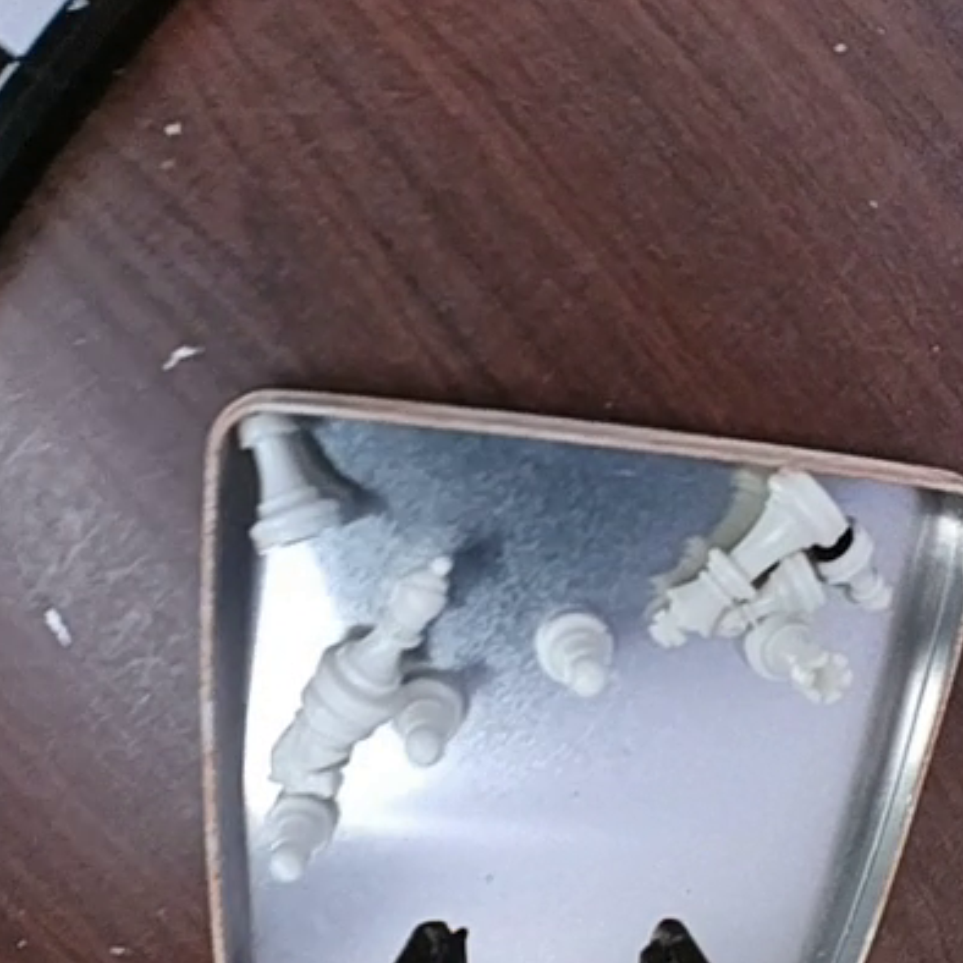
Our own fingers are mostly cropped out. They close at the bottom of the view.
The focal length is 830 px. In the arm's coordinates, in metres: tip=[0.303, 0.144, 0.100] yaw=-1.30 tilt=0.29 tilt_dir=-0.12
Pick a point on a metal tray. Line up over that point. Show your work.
Metal tray: pixel (702, 798)
Spot straight below the gripper: (504, 704)
Error right in the image ≈ 0.047 m
Error up in the image ≈ -0.029 m
Image right, in the arm's axes = (cos(yaw), sin(yaw)) = (cos(-1.30), sin(-1.30)) = (0.267, -0.964)
Image up, in the arm's axes = (-sin(yaw), cos(yaw)) = (0.964, 0.267)
Move = error right · image right + error up · image up = 0.047 · (0.267, -0.964) + (-0.029) · (0.964, 0.267) = (-0.015, -0.053) m
Target = tip + move = (0.303, 0.144) + (-0.015, -0.053) = (0.288, 0.091) m
Length of the move = √((-0.015)² + (-0.053)²) = 0.055 m
Lined up already (within 0.02 m)? 0.055 ≥ 0.02, so no
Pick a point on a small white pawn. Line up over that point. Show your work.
Small white pawn: pixel (294, 507)
Spot straight below the gripper: (504, 704)
Error right in the image ≈ -0.040 m
Error up in the image ≈ 0.047 m
Image right, in the arm's axes = (cos(yaw), sin(yaw)) = (cos(-1.30), sin(-1.30)) = (0.267, -0.964)
Image up, in the arm's axes = (-sin(yaw), cos(yaw)) = (0.964, 0.267)
Move = error right · image right + error up · image up = -0.040 · (0.267, -0.964) + 0.047 · (0.964, 0.267) = (0.035, 0.051) m
Target = tip + move = (0.303, 0.144) + (0.035, 0.051) = (0.338, 0.195) m
Length of the move = √(0.035² + 0.051²) = 0.062 m
Lined up already (within 0.02 m)? 0.062 ≥ 0.02, so no
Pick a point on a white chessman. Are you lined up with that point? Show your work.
White chessman: pixel (360, 690)
Spot straight below the gripper: (504, 704)
Error right in the image ≈ -0.029 m
Error up in the image ≈ 0.011 m
Image right, in the arm's axes = (cos(yaw), sin(yaw)) = (cos(-1.30), sin(-1.30)) = (0.267, -0.964)
Image up, in the arm's axes = (-sin(yaw), cos(yaw)) = (0.964, 0.267)
Move = error right · image right + error up · image up = -0.029 · (0.267, -0.964) + 0.011 · (0.964, 0.267) = (0.003, 0.031) m
Target = tip + move = (0.303, 0.144) + (0.003, 0.031) = (0.306, 0.175) m
Length of the move = √(0.003² + 0.031²) = 0.031 m
Lined up (within 0.02 m)? 0.031 ≥ 0.02, so no
